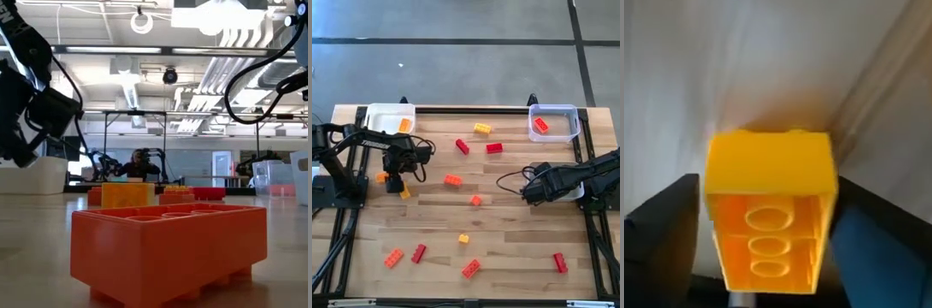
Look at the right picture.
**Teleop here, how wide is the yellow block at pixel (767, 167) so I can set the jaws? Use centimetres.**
Around 3.1 cm across.

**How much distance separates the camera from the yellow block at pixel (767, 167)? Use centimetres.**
The depth is 9.2 cm.

